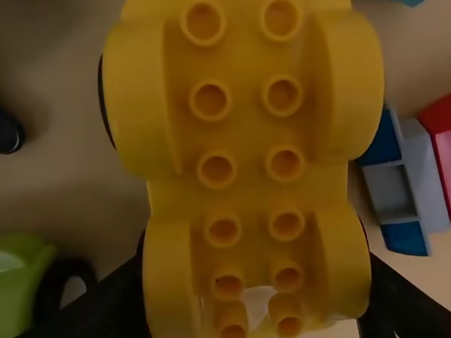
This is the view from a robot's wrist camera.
Taken left-right from the claw, the blue block seen at <404, 238> is located 0.049 metres to the right.
Lining up the fingers on the yellow wheeled block seen at <243, 90> means moving them 0.002 metres to the left and 0.057 metres up.
The picture puts the yellow wheeled block seen at <243, 90> at a depth of 0.065 metres.
